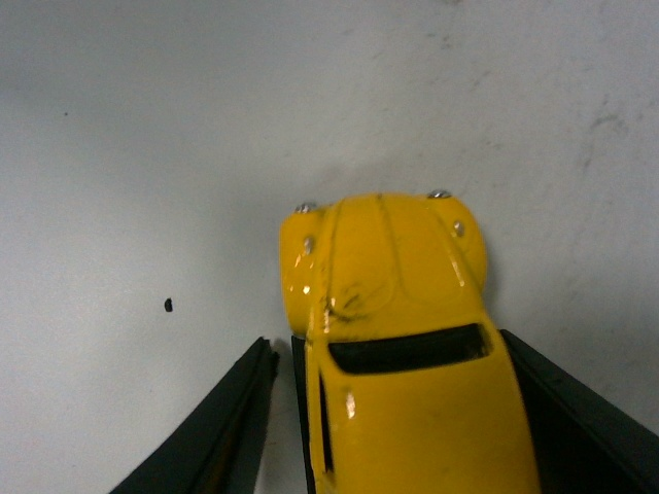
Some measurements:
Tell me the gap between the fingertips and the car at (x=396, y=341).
Around 0.9 inches to the car at (x=396, y=341).
